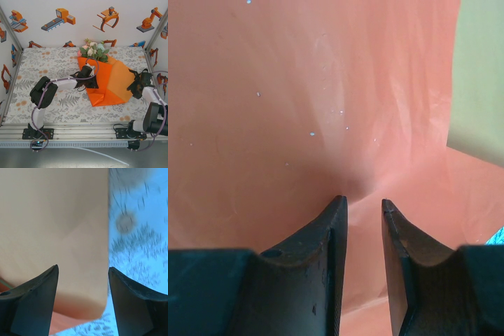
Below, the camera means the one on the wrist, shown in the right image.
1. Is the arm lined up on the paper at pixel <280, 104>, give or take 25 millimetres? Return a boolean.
false
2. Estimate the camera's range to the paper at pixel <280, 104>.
The estimated depth of the paper at pixel <280, 104> from the camera is 138 millimetres.
